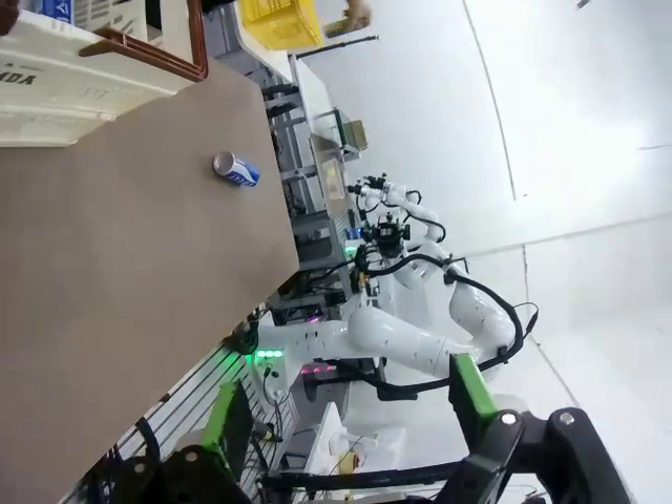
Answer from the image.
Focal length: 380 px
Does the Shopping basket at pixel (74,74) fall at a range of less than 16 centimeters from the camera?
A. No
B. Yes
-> A
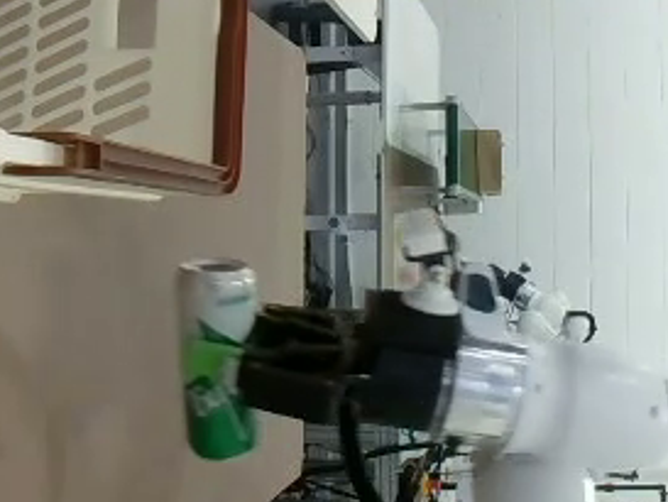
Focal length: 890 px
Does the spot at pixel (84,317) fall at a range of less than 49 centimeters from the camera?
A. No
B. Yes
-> A
